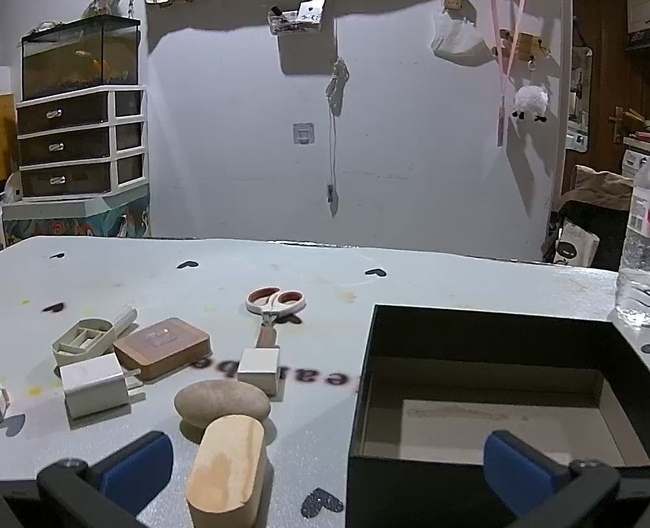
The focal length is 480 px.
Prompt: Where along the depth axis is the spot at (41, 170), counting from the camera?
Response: 114.8 cm

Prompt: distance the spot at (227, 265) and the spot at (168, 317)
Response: 16.7 cm

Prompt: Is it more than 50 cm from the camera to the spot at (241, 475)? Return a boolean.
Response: False

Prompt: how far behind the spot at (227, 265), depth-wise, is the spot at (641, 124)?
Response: 193.8 cm

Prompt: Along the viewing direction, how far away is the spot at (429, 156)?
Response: 119.9 cm

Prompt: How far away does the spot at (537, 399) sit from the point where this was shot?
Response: 34.9 cm

